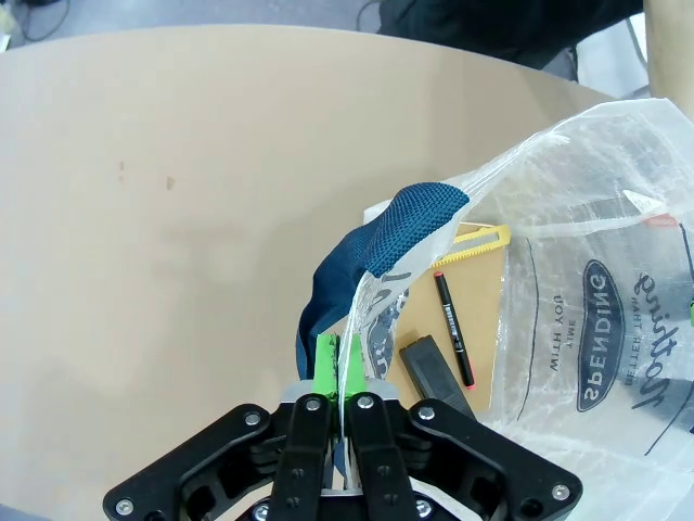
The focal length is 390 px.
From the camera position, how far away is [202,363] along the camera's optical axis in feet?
1.19

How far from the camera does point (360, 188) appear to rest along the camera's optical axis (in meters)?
0.40

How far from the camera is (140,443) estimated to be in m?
0.35

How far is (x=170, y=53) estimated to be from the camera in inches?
14.05

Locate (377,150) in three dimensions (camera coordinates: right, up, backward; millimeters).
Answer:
(33, 122, -402)

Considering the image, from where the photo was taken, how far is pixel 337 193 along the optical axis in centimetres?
39.3

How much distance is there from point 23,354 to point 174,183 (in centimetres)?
26.1

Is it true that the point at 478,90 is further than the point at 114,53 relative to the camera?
Yes

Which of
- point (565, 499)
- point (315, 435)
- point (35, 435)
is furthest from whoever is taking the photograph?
point (35, 435)

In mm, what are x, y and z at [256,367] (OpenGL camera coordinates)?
(-89, -101, -375)

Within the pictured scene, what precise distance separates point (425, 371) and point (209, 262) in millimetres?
231

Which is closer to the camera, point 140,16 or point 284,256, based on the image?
point 284,256

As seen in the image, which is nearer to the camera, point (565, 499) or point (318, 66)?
point (565, 499)

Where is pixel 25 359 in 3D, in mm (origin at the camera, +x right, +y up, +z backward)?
(-355, -104, -321)

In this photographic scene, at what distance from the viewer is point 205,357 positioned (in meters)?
0.36

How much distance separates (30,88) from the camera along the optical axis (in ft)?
1.05

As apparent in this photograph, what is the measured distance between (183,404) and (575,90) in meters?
0.64

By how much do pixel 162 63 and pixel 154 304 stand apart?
258 millimetres

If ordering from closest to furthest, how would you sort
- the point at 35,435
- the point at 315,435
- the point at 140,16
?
the point at 315,435 → the point at 35,435 → the point at 140,16

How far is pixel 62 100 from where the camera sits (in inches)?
13.03

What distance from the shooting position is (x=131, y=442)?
1.135 feet

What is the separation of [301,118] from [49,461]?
491mm

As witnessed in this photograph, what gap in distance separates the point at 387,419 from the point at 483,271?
0.36 meters
